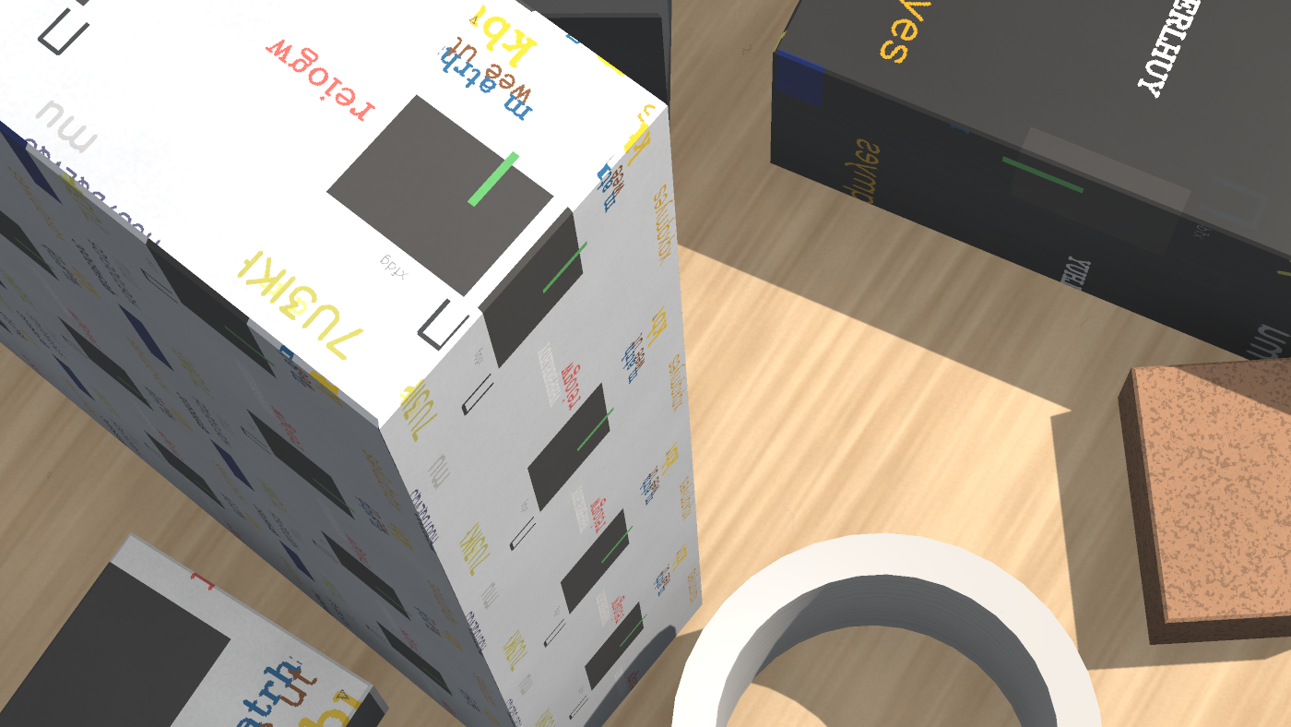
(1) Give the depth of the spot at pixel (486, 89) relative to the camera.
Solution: Its depth is about 32.1 cm.
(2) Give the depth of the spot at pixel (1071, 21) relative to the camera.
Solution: Its depth is about 55.8 cm.
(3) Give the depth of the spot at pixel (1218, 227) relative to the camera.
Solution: Its depth is about 53.8 cm.
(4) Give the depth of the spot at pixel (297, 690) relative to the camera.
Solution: Its depth is about 54.6 cm.
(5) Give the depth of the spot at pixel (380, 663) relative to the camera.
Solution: Its depth is about 57.5 cm.
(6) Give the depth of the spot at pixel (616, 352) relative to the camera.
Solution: Its depth is about 37.5 cm.
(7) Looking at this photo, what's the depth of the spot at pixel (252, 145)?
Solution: 31.9 cm, roughly.
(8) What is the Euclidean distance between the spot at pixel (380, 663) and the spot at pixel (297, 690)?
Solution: It's about 3.4 cm.
